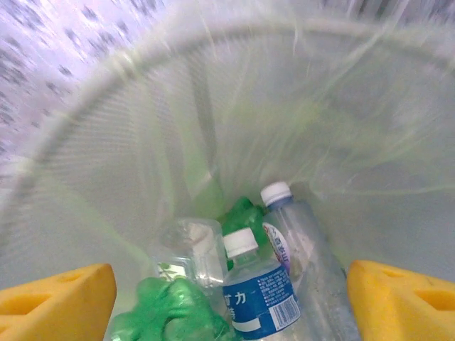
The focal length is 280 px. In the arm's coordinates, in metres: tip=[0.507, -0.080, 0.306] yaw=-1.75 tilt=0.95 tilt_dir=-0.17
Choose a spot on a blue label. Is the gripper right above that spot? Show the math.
Blue label: at (257, 293)
Spot straight below the gripper: (234, 306)
Offset right in the image: about 0.020 m
Offset up in the image: about 0.009 m
Image right, in the arm's axes = (cos(yaw), sin(yaw)) = (cos(-1.75), sin(-1.75)) = (-0.178, -0.984)
Image up, in the arm's axes = (-sin(yaw), cos(yaw)) = (0.984, -0.178)
Move = offset right * image right + offset up * image up = 0.020 * (-0.178, -0.984) + 0.009 * (0.984, -0.178) = (0.005, -0.021) m
Target = tip + move = (0.507, -0.080) + (0.005, -0.021) = (0.512, -0.101) m
Distance to move = sqrt(0.005^2 + (-0.021)^2) = 0.022 m
Lined up (within 0.02 m)? 0.022 >= 0.02, so no
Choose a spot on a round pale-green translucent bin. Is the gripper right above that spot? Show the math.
Round pale-green translucent bin: at (142, 57)
Spot straight below the gripper: (234, 306)
Offset right in the image: about -0.044 m
Offset up in the image: about 0.106 m
Image right, in the arm's axes = (cos(yaw), sin(yaw)) = (cos(-1.75), sin(-1.75)) = (-0.178, -0.984)
Image up, in the arm's axes = (-sin(yaw), cos(yaw)) = (0.984, -0.178)
Move = offset right * image right + offset up * image up = -0.044 * (-0.178, -0.984) + 0.106 * (0.984, -0.178) = (0.112, 0.024) m
Target = tip + move = (0.507, -0.080) + (0.112, 0.024) = (0.619, -0.056) m
Distance to move = sqrt(0.112^2 + 0.024^2) = 0.115 m
Lined up (within 0.02 m)? 0.115 >= 0.02, so no
